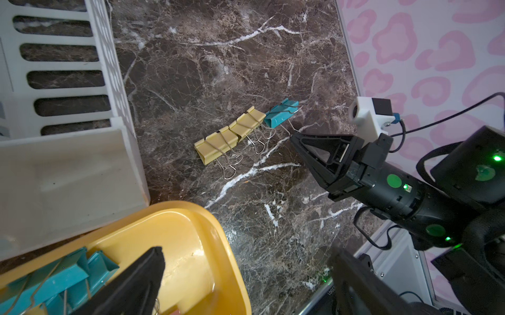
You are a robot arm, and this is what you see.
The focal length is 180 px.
<question>Compute the x-y correction (end-effector frame, no approach) needed to point the gripper at the blue clip at <286, 108>. Report lengths in cm. Use signs: + is right and down.</question>
<answer>6.2, -2.7</answer>
<question>Would you say the tall cream file organiser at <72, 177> is less than 8 cm from the gripper's fingertips? (Y/N)</question>
<answer>N</answer>
<question>What's the depth to the blue clip at <286, 108>? Report lengths in cm.</question>
<answer>27.2</answer>
